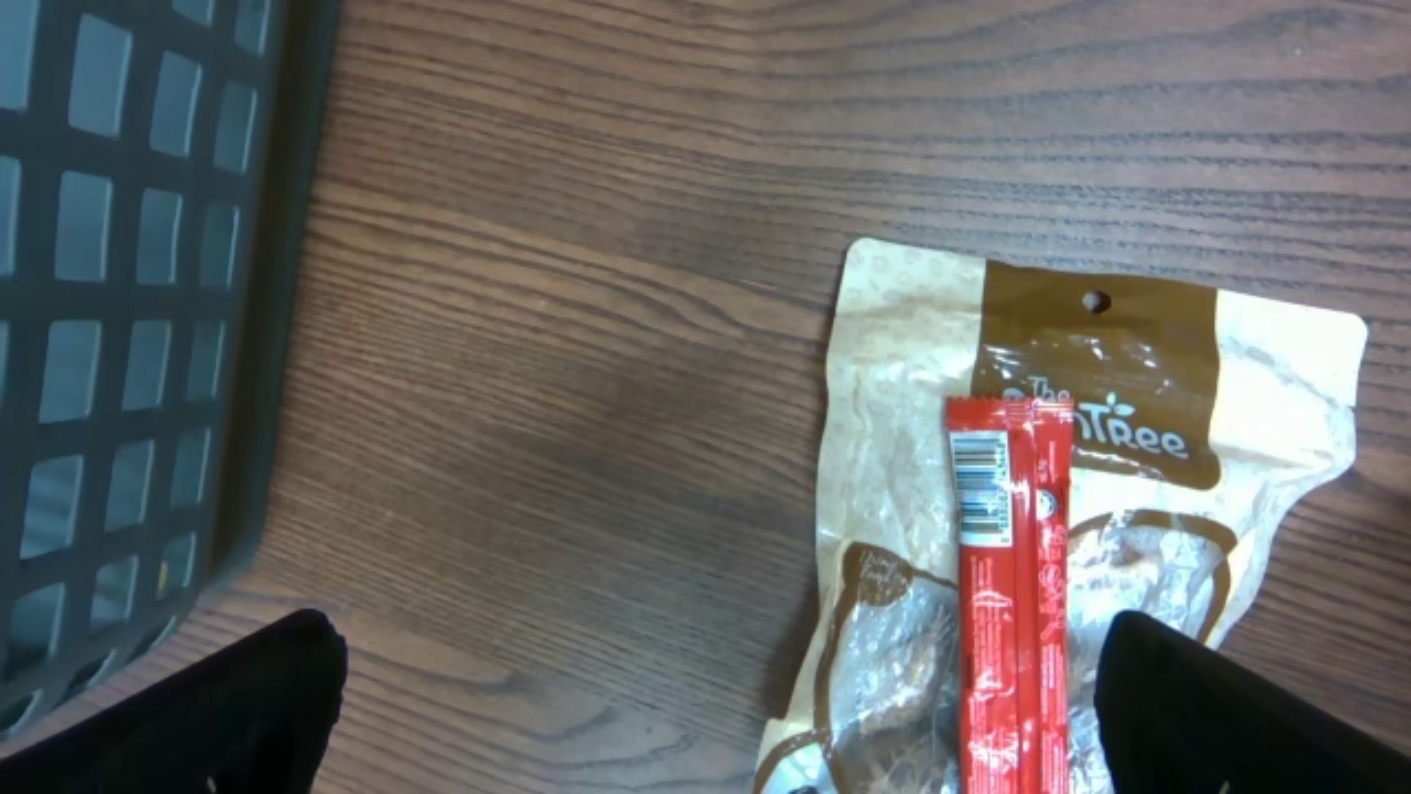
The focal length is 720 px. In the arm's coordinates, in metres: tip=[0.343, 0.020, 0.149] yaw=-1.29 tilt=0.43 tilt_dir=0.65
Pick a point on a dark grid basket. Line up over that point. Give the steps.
Dark grid basket: at (159, 89)
Where the gripper would land: (780, 471)
Offset right in the picture ≈ -0.157 m
Offset up in the picture ≈ 0.108 m
Picture right, in the arm's axes = (cos(yaw), sin(yaw)) = (cos(-1.29), sin(-1.29)) = (0.277, -0.961)
Picture up, in the arm's axes = (-sin(yaw), cos(yaw)) = (0.961, 0.277)
Move = offset right · picture right + offset up · picture up = -0.157 · (0.277, -0.961) + 0.108 · (0.961, 0.277) = (0.060, 0.181) m
Target = tip + move = (0.343, 0.020) + (0.060, 0.181) = (0.403, 0.201) m
Distance to move = √(0.060² + 0.181²) = 0.191 m
Lined up before the move (within 0.02 m)? 0.191 ≥ 0.02, so no
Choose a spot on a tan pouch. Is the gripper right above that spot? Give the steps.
Tan pouch: at (1207, 373)
Where the gripper would land: (780, 471)
Offset right in the picture ≈ 0.128 m
Offset up in the picture ≈ 0.035 m
Picture right, in the arm's axes = (cos(yaw), sin(yaw)) = (cos(-1.29), sin(-1.29)) = (0.277, -0.961)
Picture up, in the arm's axes = (-sin(yaw), cos(yaw)) = (0.961, 0.277)
Move = offset right · picture right + offset up · picture up = 0.128 · (0.277, -0.961) + 0.035 · (0.961, 0.277) = (0.069, -0.113) m
Target = tip + move = (0.343, 0.020) + (0.069, -0.113) = (0.412, -0.093) m
Distance to move = √(0.069² + (-0.113)²) = 0.132 m
Lined up (within 0.02 m)? 0.132 ≥ 0.02, so no
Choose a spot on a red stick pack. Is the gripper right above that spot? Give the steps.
Red stick pack: at (1010, 433)
Where the gripper would land: (780, 471)
Offset right in the picture ≈ 0.068 m
Offset up in the picture ≈ 0.018 m
Picture right, in the arm's axes = (cos(yaw), sin(yaw)) = (cos(-1.29), sin(-1.29)) = (0.277, -0.961)
Picture up, in the arm's axes = (-sin(yaw), cos(yaw)) = (0.961, 0.277)
Move = offset right · picture right + offset up · picture up = 0.068 · (0.277, -0.961) + 0.018 · (0.961, 0.277) = (0.036, -0.060) m
Target = tip + move = (0.343, 0.020) + (0.036, -0.060) = (0.379, -0.040) m
Distance to move = √(0.036² + (-0.060)²) = 0.070 m
Lined up (within 0.02 m)? 0.070 ≥ 0.02, so no
